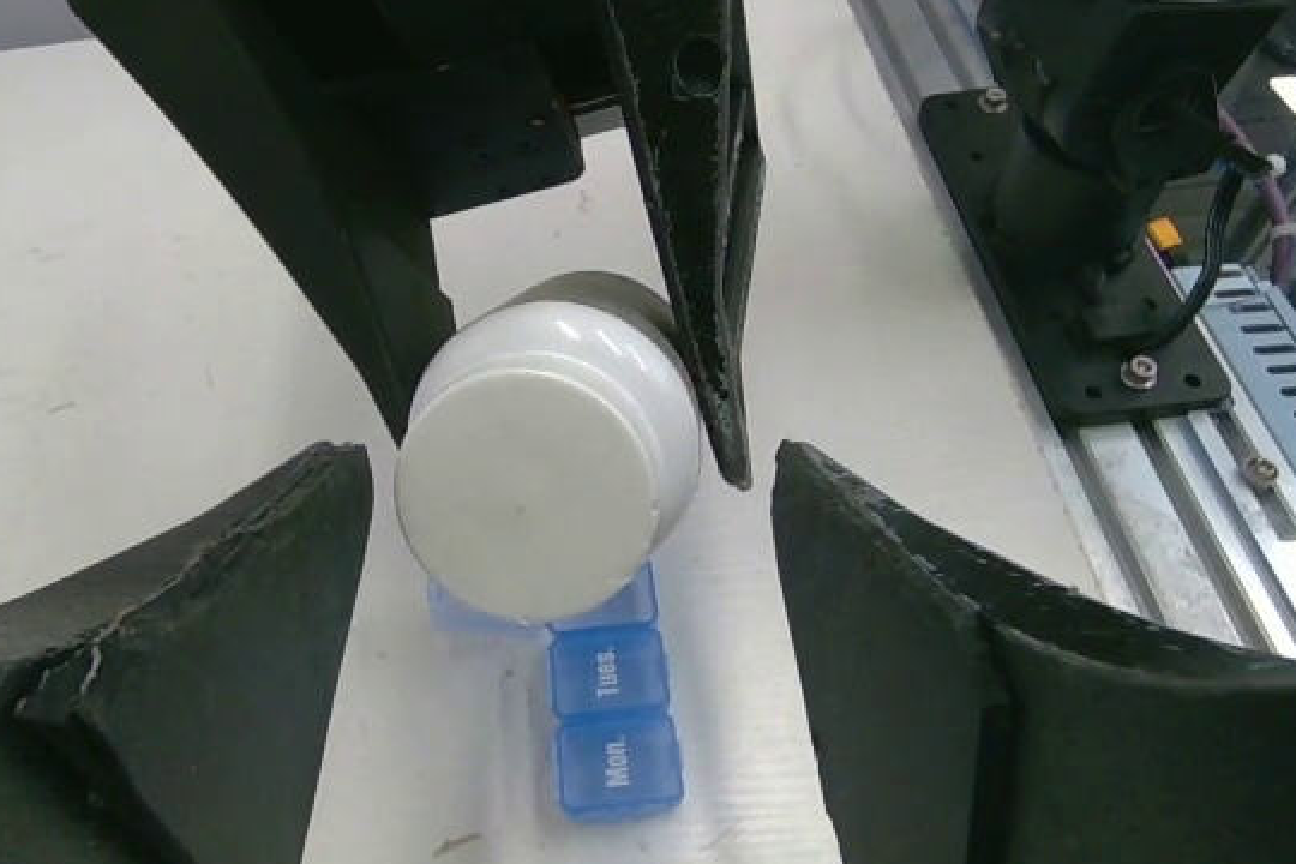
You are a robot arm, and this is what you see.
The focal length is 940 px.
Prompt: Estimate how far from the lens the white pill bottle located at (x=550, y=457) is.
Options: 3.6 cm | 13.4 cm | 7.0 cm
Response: 13.4 cm

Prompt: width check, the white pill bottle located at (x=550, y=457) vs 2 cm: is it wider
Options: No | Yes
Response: Yes

